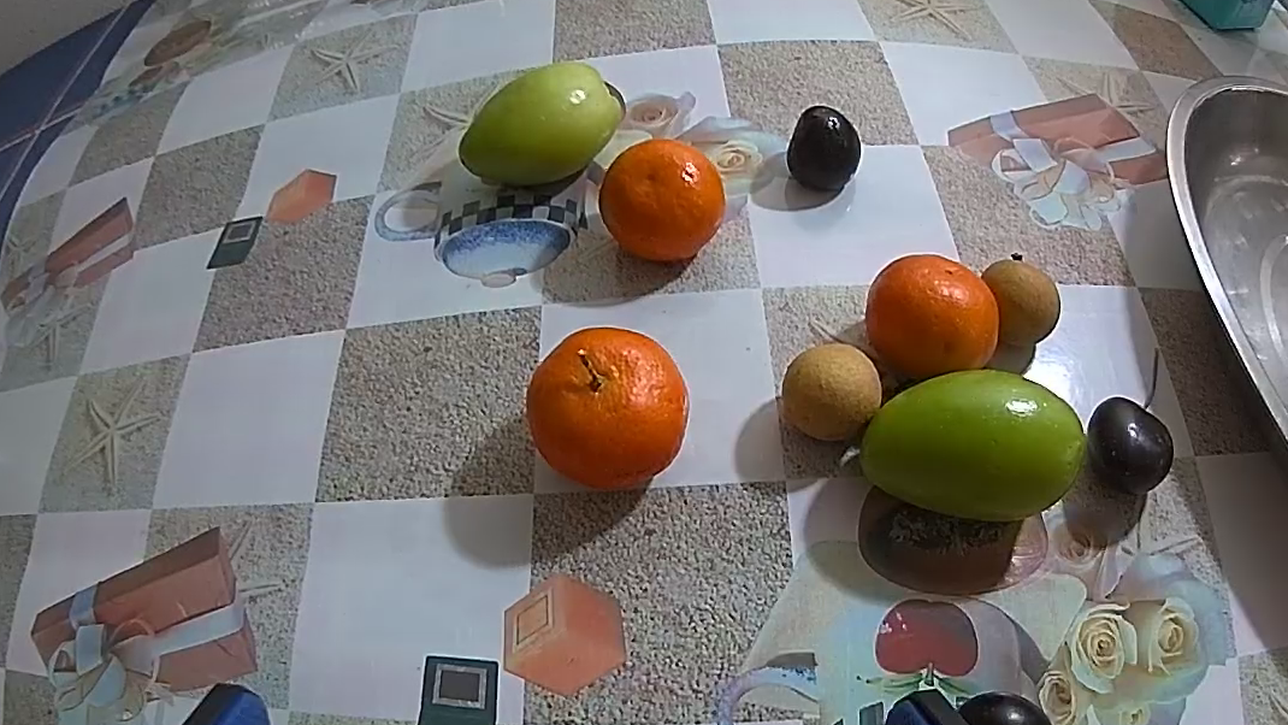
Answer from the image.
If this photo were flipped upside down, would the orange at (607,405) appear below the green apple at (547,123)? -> no
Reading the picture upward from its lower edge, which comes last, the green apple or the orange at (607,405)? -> the green apple
